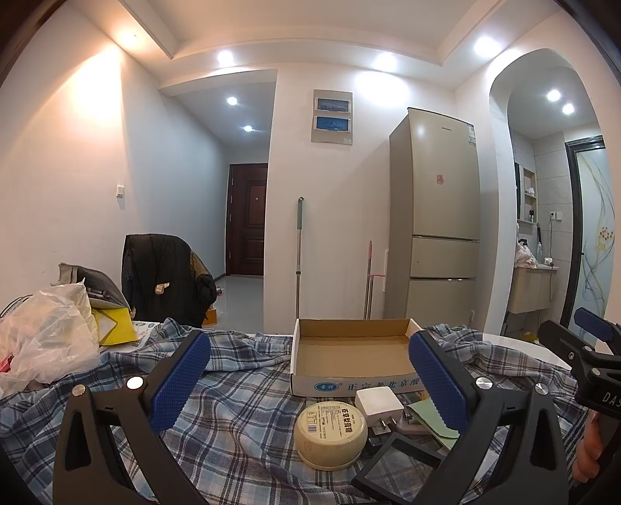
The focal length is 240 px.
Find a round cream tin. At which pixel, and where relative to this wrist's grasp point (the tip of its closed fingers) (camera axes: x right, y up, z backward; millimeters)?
(330, 433), offset (19, -121, -45)

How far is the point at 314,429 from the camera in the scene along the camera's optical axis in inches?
7.14

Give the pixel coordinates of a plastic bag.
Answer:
(47,342)

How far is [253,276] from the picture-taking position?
4394mm

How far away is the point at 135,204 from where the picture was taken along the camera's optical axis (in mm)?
1707

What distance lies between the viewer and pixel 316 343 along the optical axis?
44.1 cm

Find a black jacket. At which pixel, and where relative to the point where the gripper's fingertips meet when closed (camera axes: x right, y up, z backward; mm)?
[163, 276], offset (-904, -52, -1141)

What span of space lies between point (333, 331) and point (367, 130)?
174.4cm

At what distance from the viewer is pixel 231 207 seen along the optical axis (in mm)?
4307

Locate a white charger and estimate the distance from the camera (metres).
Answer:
(379, 404), 0.227 metres

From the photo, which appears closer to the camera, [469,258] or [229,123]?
[469,258]

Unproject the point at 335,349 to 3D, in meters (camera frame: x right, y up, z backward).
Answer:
(0.048, -0.163, -0.425)

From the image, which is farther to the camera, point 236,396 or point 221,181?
point 221,181

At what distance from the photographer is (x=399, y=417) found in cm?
21.7

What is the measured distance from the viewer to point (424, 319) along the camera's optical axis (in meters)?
1.35

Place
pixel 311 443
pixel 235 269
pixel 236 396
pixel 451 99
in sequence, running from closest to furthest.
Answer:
pixel 311 443
pixel 236 396
pixel 451 99
pixel 235 269

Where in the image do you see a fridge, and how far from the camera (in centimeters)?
[439,218], 126.3 centimeters

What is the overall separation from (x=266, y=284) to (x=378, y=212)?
1.02 meters

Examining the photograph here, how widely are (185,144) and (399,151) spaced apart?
2.53m

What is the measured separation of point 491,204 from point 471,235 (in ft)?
1.51

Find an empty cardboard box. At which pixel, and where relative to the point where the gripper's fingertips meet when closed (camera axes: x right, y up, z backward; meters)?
(351, 352), offset (0.077, -0.131, -0.285)

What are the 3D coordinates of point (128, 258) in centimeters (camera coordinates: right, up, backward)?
(-112.9, 2.5, -116.6)

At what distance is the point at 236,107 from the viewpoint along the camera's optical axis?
2.42m
